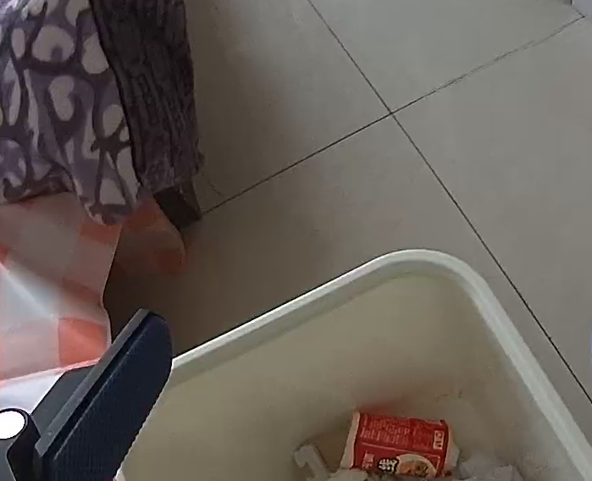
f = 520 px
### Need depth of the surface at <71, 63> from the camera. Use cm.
around 40.6 centimetres

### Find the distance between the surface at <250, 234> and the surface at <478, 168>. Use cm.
around 28.0 centimetres

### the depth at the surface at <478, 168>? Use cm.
around 56.6 centimetres

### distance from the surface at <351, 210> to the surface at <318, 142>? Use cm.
around 11.5 centimetres

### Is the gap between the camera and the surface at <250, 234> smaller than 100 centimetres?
yes

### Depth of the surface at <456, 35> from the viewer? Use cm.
around 66.8 centimetres

